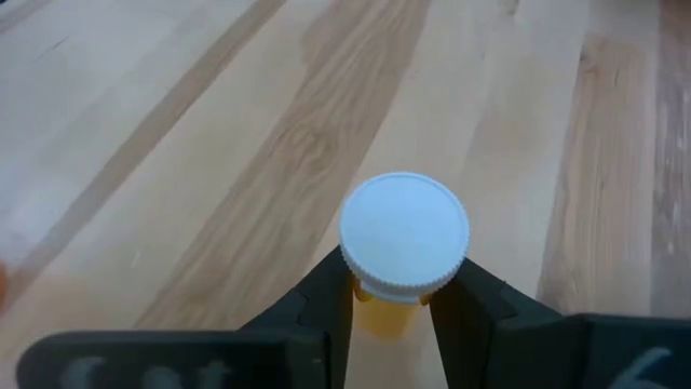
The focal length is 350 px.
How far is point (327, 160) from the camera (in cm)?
16.6
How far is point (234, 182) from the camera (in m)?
0.157
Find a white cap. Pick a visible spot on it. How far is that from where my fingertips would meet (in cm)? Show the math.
Where the fingertips would meet: at (383, 257), depth: about 10.9 cm
White cap: at (404, 227), depth: about 7.0 cm
Forward = object depth - fingertip depth = 7.0 - 10.9 = -3.9 cm
Right of the fingertips: about 0.0 cm
Down from the fingertips: about -1.3 cm
Total distance = sqrt(forward^2 + right^2 + down^2) = sqrt((-3.9)^2 + 0.0^2 + (-1.3)^2) = 4.1 cm
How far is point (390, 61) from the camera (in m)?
0.202
